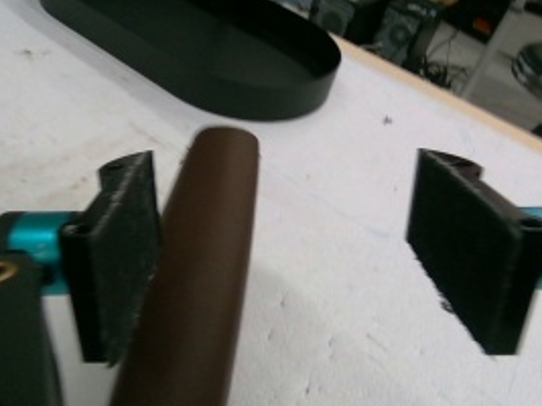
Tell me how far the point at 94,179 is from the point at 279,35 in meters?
0.254

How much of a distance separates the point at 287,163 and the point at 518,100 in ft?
7.183

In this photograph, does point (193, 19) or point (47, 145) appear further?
point (193, 19)

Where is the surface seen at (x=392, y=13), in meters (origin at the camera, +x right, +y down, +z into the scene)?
(0.434, -0.681, 1.606)

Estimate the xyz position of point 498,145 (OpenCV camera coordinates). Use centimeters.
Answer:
(18.8, -4.8, 37.5)

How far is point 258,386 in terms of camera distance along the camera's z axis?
0.593 ft

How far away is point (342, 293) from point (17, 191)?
0.577 ft

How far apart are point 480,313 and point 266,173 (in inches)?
7.96

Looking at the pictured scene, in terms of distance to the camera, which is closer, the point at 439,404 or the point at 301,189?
the point at 439,404

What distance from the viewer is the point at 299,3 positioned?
2399 mm

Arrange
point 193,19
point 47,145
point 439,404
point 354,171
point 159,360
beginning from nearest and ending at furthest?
point 159,360 < point 439,404 < point 47,145 < point 354,171 < point 193,19

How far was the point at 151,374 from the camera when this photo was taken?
12.0 cm

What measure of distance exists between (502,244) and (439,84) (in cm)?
206.2

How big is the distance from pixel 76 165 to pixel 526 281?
0.759 ft

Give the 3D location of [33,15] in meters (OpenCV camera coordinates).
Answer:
(-0.200, -0.158, 0.360)

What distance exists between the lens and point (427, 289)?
0.241m

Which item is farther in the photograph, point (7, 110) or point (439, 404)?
point (7, 110)

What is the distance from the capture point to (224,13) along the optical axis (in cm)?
43.5

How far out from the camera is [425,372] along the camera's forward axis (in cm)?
20.4

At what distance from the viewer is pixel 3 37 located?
1.070 feet

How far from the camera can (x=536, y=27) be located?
1551 mm

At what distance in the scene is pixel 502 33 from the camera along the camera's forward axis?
5.180 ft

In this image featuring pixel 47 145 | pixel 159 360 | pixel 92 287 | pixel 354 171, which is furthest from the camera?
pixel 354 171
